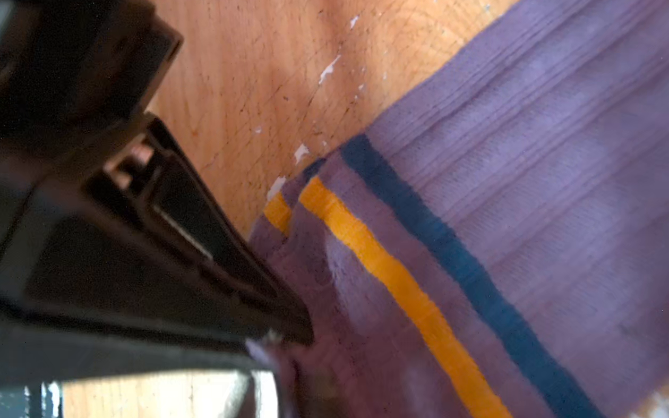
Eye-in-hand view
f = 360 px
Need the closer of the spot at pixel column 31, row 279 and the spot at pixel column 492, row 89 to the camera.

spot at pixel column 31, row 279

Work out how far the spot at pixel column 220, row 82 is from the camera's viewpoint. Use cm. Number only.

14.3

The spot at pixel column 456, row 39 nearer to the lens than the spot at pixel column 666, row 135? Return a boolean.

false

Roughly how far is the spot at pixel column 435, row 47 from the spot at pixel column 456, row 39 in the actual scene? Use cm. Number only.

0.7

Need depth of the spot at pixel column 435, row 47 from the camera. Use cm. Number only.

12.6

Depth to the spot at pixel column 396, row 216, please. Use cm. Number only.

11.6

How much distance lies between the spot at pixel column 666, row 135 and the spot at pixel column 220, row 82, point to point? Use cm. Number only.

14.2

